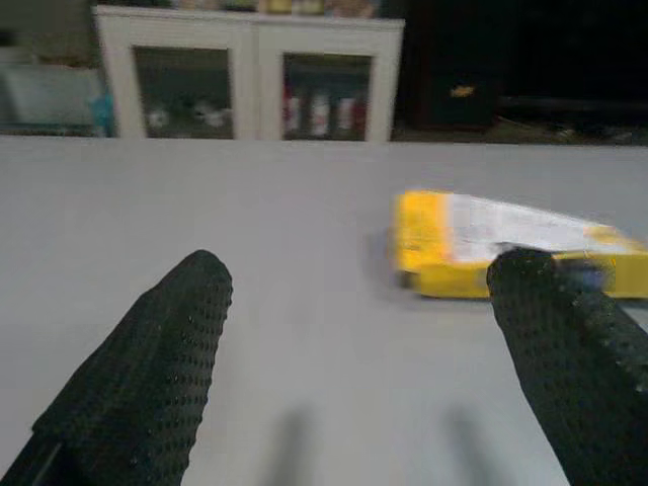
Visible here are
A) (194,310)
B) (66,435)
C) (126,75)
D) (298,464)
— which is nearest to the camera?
(66,435)

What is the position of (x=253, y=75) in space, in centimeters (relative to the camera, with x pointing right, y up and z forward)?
(-18.9, 42.6, 103.8)

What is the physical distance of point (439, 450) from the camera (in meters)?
0.19

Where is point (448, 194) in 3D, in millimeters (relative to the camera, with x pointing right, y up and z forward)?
(108, 42, 364)

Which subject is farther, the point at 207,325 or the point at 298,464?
the point at 298,464

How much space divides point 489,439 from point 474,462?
1.6 cm

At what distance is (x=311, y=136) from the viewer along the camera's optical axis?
1.19 meters

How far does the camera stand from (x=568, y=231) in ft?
1.14

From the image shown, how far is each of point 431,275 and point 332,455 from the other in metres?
0.14

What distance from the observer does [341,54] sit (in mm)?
1038

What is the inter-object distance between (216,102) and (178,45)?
7.32 inches

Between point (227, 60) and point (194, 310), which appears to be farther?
point (227, 60)

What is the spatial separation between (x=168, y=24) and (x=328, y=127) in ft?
1.56

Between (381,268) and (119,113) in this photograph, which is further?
(119,113)

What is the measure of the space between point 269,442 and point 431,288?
0.481ft

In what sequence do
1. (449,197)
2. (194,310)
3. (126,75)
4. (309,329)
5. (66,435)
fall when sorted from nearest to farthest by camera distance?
(66,435), (194,310), (309,329), (449,197), (126,75)

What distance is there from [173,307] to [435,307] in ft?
0.78

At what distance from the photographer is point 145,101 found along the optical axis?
3.540 feet

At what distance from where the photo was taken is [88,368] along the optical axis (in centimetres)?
6.2

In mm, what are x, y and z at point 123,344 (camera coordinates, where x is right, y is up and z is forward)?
(-33, -16, 65)

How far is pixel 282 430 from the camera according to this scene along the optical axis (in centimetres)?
19.5

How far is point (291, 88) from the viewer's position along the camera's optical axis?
1.13 meters

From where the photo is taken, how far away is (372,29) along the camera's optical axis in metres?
1.01
